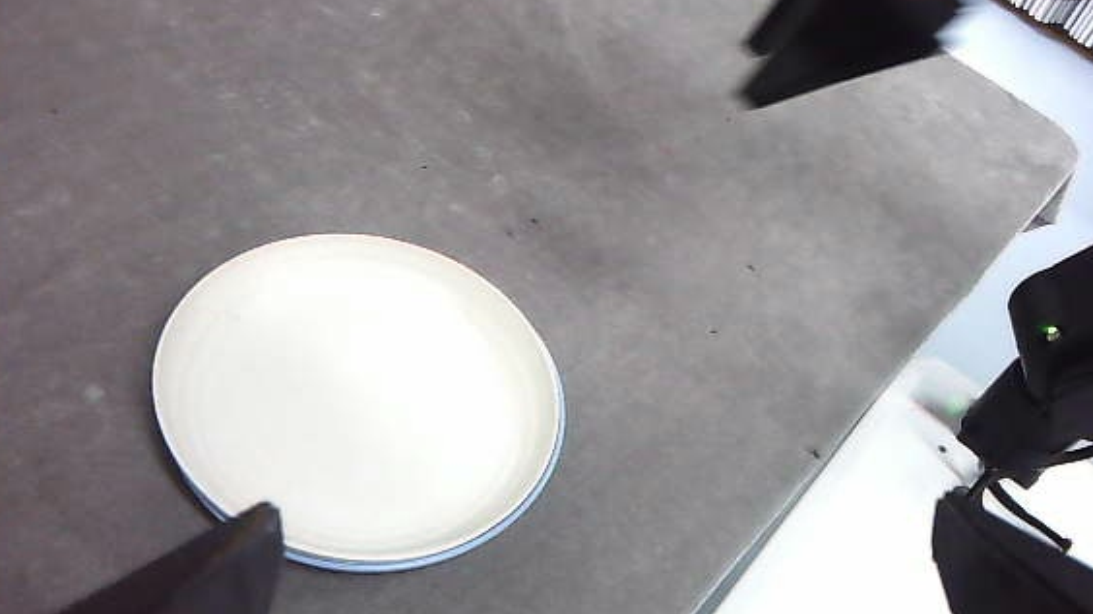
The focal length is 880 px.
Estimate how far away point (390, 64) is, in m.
0.692
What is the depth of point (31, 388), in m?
0.437
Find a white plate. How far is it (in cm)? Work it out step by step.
Position in the image: (353, 382)
Edge pixels: (156, 402), (562, 402)
Span in pixels = 562 − 156 = 406 px
Physical span ≈ 20.9 cm
Depth = focal length × physical span / span in pixels = 880 × 20.9 / 406 = 45.3 cm
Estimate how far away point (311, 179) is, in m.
0.585
